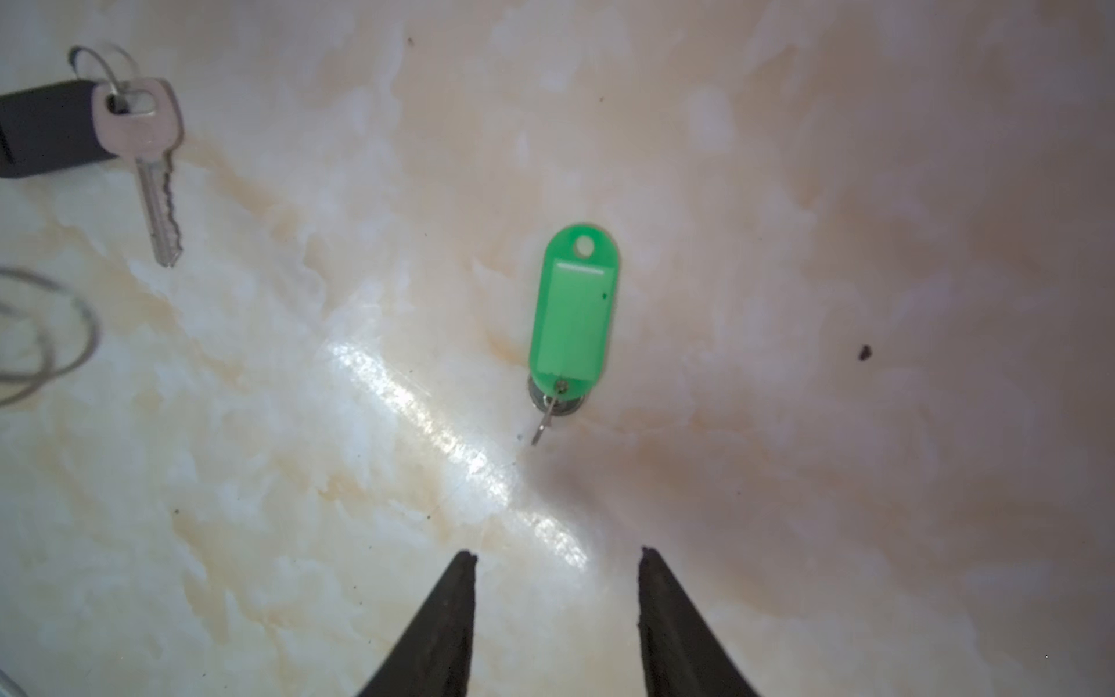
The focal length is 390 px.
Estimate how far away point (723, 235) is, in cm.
11.3
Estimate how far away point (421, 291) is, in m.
0.123
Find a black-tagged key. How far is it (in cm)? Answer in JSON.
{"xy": [154, 157], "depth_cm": 12.4}
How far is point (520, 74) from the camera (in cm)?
11.3
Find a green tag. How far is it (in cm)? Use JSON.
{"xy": [574, 308], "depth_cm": 11.6}
